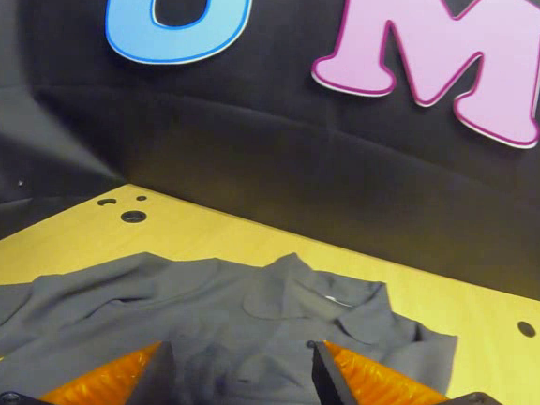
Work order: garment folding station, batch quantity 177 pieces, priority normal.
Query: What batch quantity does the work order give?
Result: 177 pieces
Query: What's the camera's distance to the shirt at pixel column 226, row 317?
Result: about 349 mm
Query: Is the spot at pixel column 184, row 188 nearer the camera than the point at pixel column 37, row 312, or is it the reverse?
Result: the point at pixel column 37, row 312
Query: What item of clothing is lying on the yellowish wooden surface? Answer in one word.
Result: Shirt
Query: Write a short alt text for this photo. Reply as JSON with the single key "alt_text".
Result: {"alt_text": "A dark grey collared shirt spread on a light wooden table, with orange gripper fingers in front and large pink and blue letters on a black backdrop behind."}
Query: i need the depth for the spot at pixel column 374, row 112
Result: about 407 mm
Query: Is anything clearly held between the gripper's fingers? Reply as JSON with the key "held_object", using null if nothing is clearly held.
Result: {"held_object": null}
